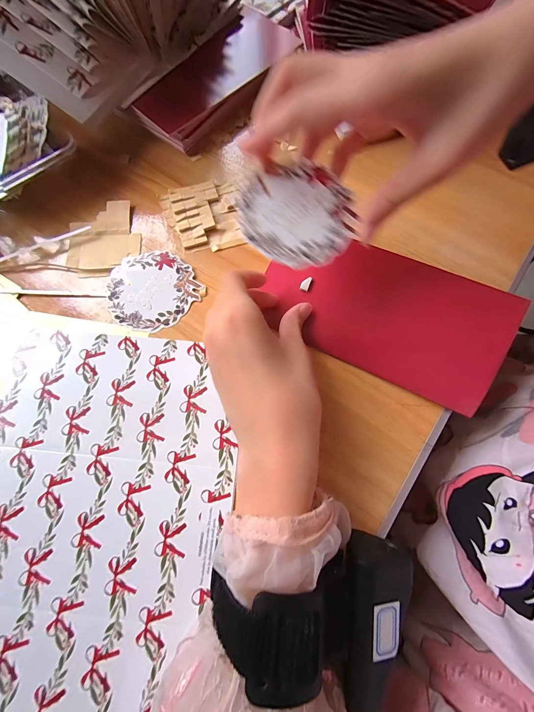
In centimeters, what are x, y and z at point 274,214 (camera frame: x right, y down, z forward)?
(0.4, -8.2, 16.6)

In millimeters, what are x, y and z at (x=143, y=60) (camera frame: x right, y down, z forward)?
(-111, -266, 260)

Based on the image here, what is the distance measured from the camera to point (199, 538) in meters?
0.18

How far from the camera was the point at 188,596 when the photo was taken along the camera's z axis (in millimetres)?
169

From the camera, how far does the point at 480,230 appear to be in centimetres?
24.4

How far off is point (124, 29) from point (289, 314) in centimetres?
27.9

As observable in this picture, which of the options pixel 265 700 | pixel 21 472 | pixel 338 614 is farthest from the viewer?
pixel 21 472

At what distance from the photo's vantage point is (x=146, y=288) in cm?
22.9

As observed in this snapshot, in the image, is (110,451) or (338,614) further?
(110,451)

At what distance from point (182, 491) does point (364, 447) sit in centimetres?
12.3

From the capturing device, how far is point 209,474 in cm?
18.9

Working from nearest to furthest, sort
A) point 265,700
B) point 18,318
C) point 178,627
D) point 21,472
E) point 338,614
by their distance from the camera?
point 265,700
point 338,614
point 178,627
point 21,472
point 18,318

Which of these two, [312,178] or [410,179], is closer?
[410,179]

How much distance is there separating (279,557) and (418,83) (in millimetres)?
202

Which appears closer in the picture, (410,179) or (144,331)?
(410,179)

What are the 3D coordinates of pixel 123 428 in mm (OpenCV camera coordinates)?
(-98, 50, 198)

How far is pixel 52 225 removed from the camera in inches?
9.90

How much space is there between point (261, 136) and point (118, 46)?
212mm

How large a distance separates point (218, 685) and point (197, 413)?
0.421 ft

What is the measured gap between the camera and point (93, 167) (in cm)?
27.3

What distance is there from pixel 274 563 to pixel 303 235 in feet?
0.52

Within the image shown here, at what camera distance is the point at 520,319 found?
18.9cm

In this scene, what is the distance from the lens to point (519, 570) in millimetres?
144
